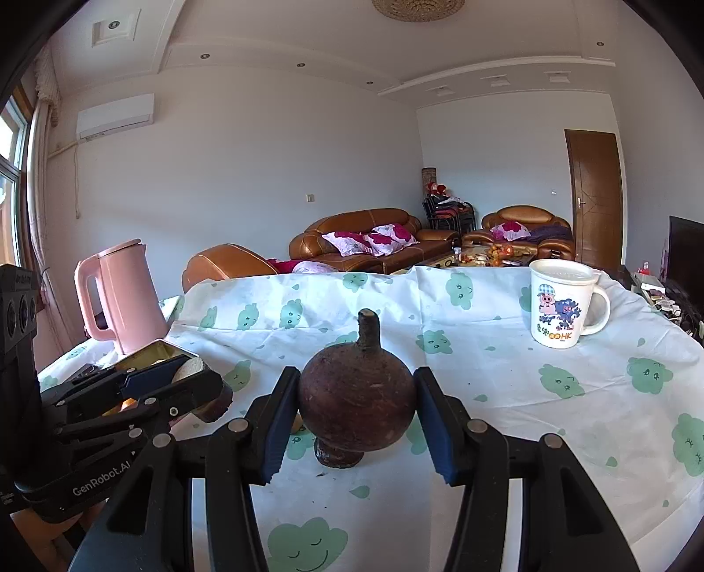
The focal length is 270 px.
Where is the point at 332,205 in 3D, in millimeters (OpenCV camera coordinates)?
(-276, -1198, 3166)

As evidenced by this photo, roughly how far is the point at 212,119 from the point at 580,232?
190.55 inches

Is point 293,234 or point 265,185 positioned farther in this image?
point 293,234

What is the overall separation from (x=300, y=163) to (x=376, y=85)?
1.932 metres

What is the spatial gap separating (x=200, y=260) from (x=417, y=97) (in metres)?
4.236

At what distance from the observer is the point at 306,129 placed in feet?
8.916

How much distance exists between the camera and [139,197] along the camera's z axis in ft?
5.526

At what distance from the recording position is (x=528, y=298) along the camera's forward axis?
1.174 ft

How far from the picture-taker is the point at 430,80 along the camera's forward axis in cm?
279.0

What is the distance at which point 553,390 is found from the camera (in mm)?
208

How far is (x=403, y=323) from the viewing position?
1.314 ft

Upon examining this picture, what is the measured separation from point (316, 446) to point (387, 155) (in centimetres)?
425.6

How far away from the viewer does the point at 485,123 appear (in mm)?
3255

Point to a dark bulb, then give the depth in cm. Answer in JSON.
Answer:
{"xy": [357, 396], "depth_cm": 9.6}

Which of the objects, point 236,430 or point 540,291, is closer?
point 236,430

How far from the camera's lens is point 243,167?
232.8cm

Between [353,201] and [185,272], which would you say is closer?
[185,272]

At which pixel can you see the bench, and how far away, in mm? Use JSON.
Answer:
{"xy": [506, 396], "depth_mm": 219}

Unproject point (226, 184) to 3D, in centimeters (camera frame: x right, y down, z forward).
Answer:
(-126.4, -117.1, 225.7)
